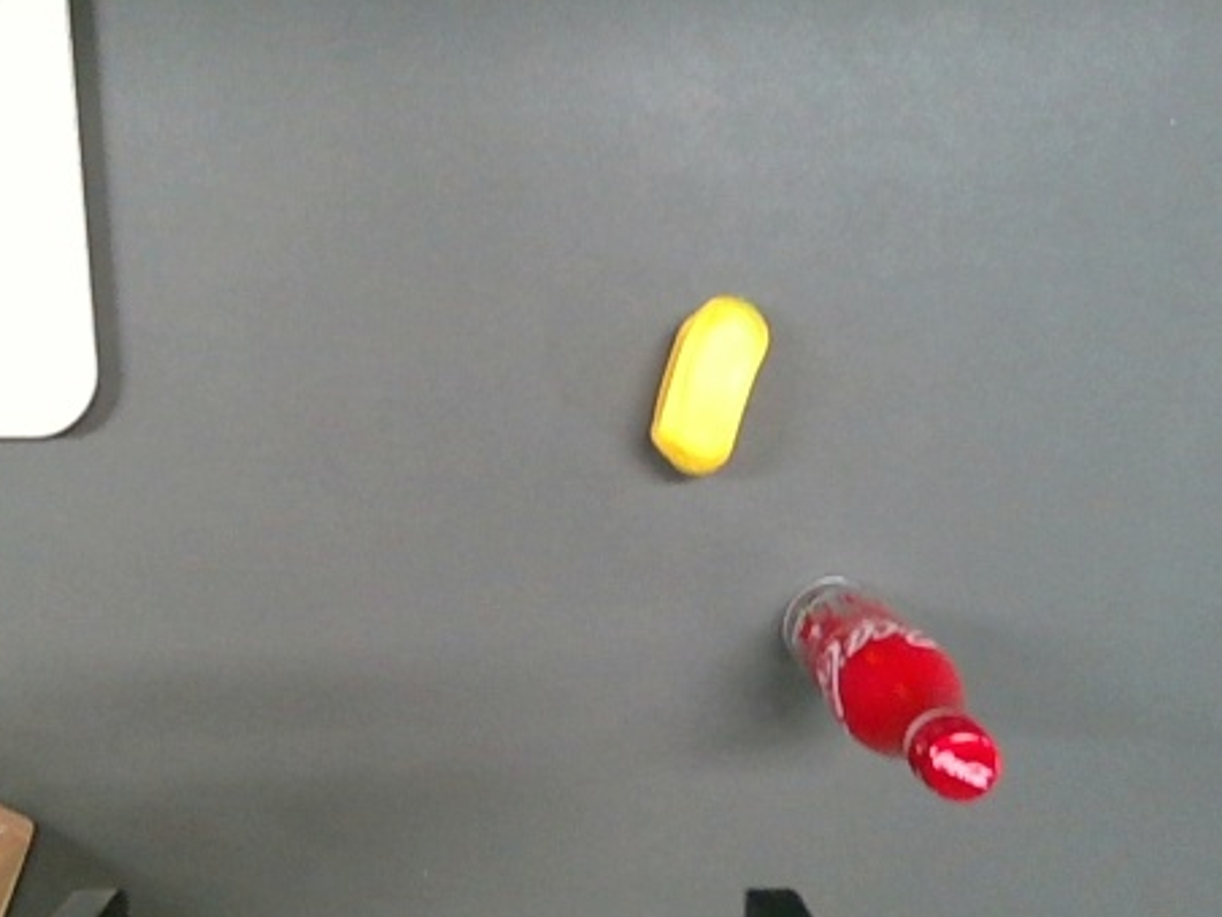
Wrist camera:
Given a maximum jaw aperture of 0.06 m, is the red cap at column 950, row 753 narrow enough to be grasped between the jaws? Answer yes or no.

yes

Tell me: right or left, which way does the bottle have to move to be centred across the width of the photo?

left

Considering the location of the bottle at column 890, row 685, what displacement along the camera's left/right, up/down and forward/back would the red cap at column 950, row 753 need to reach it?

left 0.003 m / up 0.018 m / forward 0.046 m

